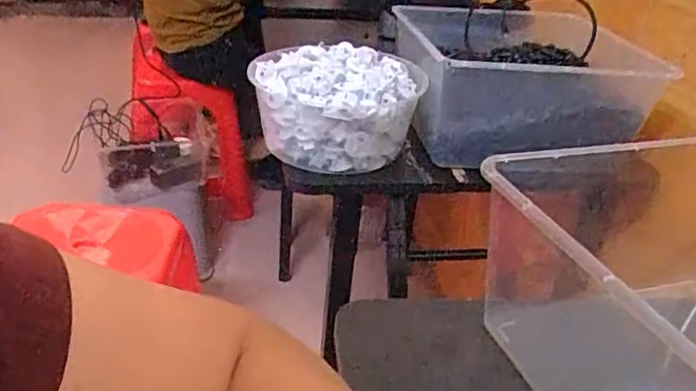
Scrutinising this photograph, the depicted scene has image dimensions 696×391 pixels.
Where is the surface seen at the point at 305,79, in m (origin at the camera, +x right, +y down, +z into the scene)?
(-0.055, -0.149, 0.751)

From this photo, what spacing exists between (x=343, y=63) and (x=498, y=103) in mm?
202

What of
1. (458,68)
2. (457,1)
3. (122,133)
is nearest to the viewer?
(458,68)

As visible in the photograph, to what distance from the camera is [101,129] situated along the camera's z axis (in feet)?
5.84

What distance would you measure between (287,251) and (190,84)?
69.9 centimetres

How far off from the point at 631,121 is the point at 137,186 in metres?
1.45

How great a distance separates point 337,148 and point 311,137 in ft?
0.11

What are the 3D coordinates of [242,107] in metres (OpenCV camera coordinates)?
(-0.372, -0.311, 2.062)

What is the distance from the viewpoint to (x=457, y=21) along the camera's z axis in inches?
40.45

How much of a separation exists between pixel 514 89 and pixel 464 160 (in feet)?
0.47

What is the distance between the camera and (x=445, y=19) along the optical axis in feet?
3.33

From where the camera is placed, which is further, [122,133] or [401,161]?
[122,133]

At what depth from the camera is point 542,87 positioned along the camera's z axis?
2.341 feet

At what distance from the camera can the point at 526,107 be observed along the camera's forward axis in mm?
726

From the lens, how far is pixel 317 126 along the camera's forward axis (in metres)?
0.71

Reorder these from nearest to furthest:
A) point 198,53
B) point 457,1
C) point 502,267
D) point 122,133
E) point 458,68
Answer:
1. point 502,267
2. point 458,68
3. point 457,1
4. point 122,133
5. point 198,53

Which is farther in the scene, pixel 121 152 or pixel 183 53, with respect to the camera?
pixel 183 53

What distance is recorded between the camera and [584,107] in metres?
0.74

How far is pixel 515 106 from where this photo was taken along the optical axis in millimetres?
730

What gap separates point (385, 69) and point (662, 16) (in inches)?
20.99

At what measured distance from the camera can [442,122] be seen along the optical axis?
76.5cm

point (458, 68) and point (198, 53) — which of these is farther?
point (198, 53)

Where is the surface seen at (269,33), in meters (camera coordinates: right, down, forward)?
(-0.240, -0.499, 1.799)
